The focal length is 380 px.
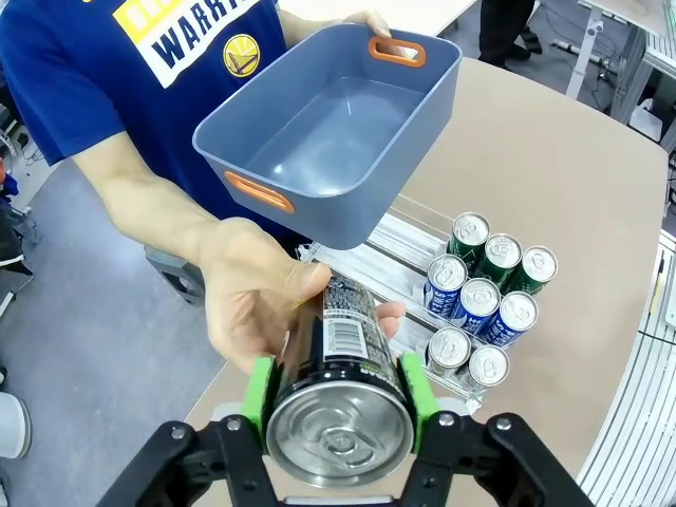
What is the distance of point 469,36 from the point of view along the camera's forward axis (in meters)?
2.23

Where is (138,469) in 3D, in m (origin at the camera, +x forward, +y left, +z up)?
(0.077, 0.051, -0.054)

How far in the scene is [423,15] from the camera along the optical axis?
3.220 feet

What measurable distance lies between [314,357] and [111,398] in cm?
188.2

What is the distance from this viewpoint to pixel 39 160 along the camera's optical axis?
2484 mm

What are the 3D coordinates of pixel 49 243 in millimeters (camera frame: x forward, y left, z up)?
(2027, 1946, 88)

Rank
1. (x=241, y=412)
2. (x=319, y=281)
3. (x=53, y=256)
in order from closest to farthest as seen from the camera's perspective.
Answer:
1. (x=241, y=412)
2. (x=319, y=281)
3. (x=53, y=256)

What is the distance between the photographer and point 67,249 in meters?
1.97

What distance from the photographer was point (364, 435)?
0.370ft

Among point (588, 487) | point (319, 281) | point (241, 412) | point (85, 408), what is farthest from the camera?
point (85, 408)

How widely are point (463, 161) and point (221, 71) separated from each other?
0.49 meters

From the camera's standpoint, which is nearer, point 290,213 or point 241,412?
point 241,412

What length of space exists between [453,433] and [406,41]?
1.466ft

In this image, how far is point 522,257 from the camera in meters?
0.47

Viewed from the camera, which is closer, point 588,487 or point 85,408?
point 588,487

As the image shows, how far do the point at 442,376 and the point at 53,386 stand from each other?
2069 mm

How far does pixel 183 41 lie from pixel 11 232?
2.13 meters

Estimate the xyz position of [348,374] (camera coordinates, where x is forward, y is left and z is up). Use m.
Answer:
(0.112, -0.003, -0.036)

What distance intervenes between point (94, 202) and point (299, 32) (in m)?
2.18

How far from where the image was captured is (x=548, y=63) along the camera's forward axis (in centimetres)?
205.5

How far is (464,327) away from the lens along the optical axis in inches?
20.01

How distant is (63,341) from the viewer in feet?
5.53
